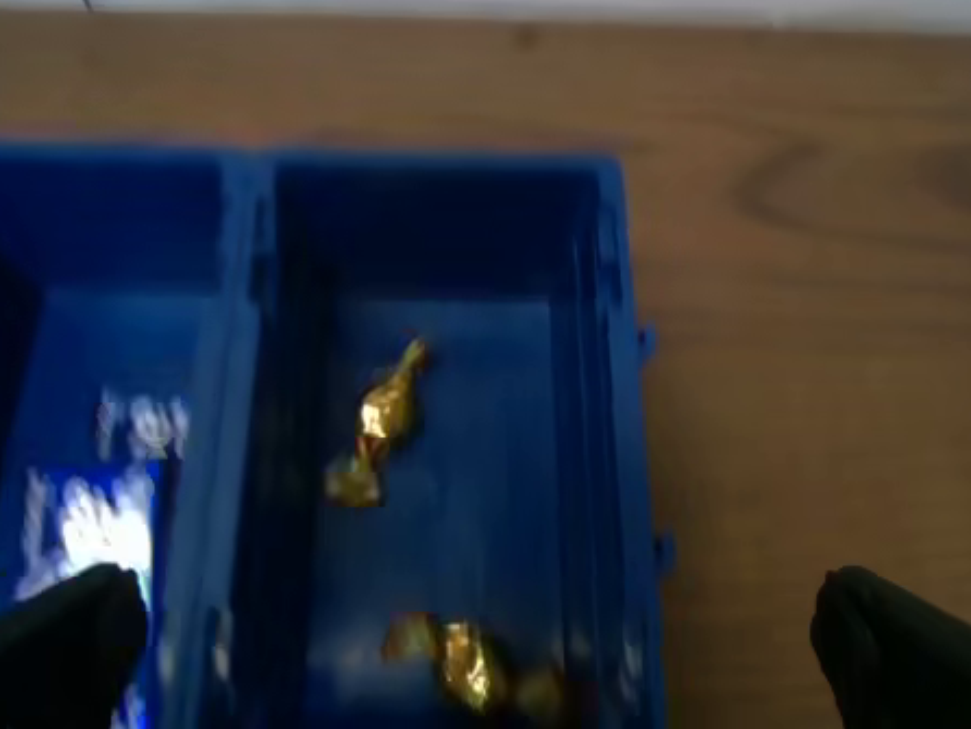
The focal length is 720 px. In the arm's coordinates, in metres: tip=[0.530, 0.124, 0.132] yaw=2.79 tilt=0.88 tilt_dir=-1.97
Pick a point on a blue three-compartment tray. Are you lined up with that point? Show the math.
Blue three-compartment tray: pixel (31, 275)
Where the gripper would land, going straight down: (467, 604)
Error right in the picture ~ -0.152 m
Error up in the picture ~ 0.100 m
Picture right, in the arm's axes = (cos(yaw), sin(yaw)) = (cos(2.79), sin(2.79)) = (-0.939, 0.344)
Picture up, in the arm's axes = (-sin(yaw), cos(yaw)) = (-0.344, -0.939)
Move = error right * picture right + error up * picture up = -0.152 * (-0.939, 0.344) + 0.100 * (-0.344, -0.939) = (0.108, -0.146) m
Target = tip + move = (0.530, 0.124) + (0.108, -0.146) = (0.638, -0.022) m
Length of the move = sqrt(0.108**2 + (-0.146)**2) = 0.182 m
Lined up (within 0.02 m)? 0.182 >= 0.02, so no
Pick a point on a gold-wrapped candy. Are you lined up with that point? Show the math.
Gold-wrapped candy: pixel (390, 399)
Where the gripper would land, going straight down: (467, 604)
Error right in the picture ~ -0.029 m
Error up in the picture ~ 0.064 m
Picture right, in the arm's axes = (cos(yaw), sin(yaw)) = (cos(2.79), sin(2.79)) = (-0.939, 0.344)
Picture up, in the arm's axes = (-sin(yaw), cos(yaw)) = (-0.344, -0.939)
Move = error right * picture right + error up * picture up = -0.029 * (-0.939, 0.344) + 0.064 * (-0.344, -0.939) = (0.005, -0.070) m
Target = tip + move = (0.530, 0.124) + (0.005, -0.070) = (0.535, 0.054) m
Length of the move = sqrt(0.005**2 + (-0.070)**2) = 0.070 m
Lined up (within 0.02 m)? 0.070 >= 0.02, so no
